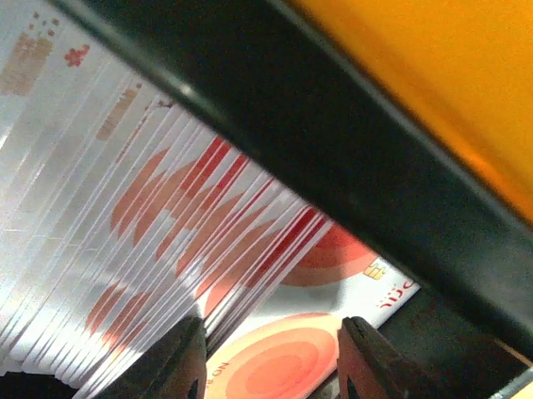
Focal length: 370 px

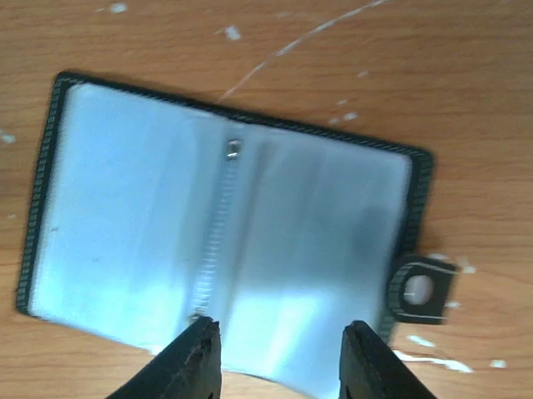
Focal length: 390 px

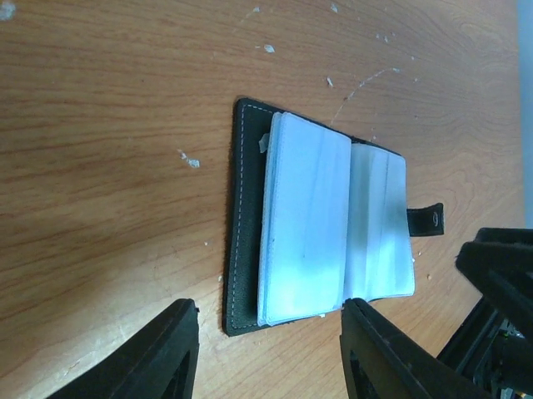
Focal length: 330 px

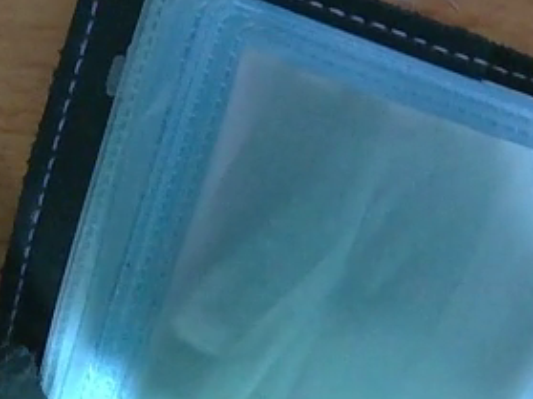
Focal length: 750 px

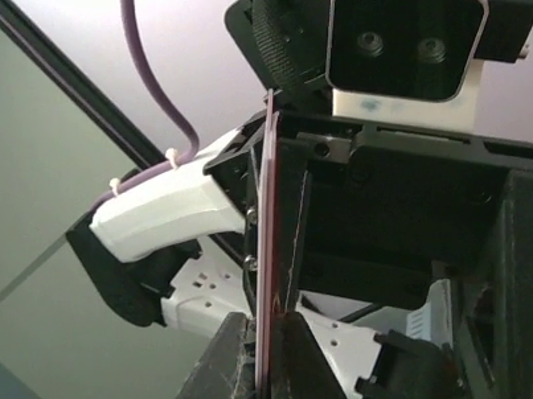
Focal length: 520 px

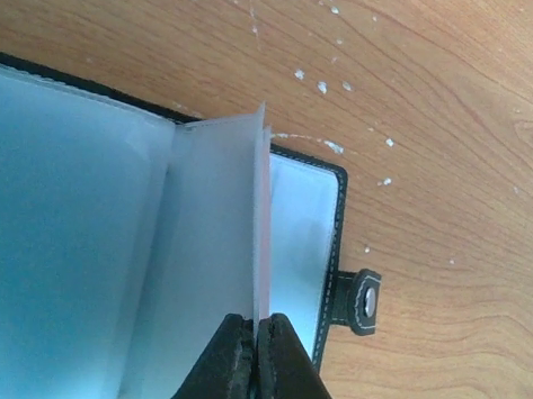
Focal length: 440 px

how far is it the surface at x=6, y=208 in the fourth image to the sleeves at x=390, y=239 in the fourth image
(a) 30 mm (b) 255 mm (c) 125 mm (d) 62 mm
d
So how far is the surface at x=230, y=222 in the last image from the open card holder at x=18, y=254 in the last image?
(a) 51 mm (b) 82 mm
a
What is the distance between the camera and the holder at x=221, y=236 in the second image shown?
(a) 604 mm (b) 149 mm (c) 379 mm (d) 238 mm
b
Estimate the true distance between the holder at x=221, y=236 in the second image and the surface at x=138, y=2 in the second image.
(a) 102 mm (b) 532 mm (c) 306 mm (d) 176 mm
a
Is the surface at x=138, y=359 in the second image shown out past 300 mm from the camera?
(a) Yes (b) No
b
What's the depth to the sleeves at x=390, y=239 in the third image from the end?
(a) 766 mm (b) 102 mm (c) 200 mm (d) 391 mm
b
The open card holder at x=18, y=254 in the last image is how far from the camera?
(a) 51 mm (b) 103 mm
b
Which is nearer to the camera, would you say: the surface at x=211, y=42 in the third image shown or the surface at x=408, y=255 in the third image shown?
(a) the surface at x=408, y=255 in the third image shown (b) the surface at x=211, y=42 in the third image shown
b
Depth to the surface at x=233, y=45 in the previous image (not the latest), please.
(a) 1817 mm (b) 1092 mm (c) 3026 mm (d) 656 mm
d
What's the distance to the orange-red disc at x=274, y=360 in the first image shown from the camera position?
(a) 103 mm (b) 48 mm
a
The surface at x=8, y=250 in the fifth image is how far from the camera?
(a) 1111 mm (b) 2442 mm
a
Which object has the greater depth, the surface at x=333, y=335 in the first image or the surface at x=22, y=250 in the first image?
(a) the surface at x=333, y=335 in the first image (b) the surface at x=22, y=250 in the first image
a
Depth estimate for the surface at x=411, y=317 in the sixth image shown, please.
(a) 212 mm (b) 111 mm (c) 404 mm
a
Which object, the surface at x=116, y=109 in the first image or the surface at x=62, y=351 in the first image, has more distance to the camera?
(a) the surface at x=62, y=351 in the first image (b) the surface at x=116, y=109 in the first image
a
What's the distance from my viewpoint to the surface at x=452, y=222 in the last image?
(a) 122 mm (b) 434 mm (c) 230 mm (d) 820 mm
c
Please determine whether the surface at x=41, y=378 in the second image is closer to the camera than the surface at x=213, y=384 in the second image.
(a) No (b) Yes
a
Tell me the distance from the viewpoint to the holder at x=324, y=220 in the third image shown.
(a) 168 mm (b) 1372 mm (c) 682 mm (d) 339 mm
a
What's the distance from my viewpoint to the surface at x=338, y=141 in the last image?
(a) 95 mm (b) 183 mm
b
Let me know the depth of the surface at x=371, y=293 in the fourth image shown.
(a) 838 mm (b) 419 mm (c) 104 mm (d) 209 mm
c
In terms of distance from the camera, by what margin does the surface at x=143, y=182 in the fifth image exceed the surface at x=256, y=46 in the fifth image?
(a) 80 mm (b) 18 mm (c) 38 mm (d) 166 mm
d
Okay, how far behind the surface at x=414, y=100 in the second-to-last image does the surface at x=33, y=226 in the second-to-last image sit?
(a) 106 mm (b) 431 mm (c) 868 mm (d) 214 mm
c
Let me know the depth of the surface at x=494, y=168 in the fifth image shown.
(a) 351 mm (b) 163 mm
b
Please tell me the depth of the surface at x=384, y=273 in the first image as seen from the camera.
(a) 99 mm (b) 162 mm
a
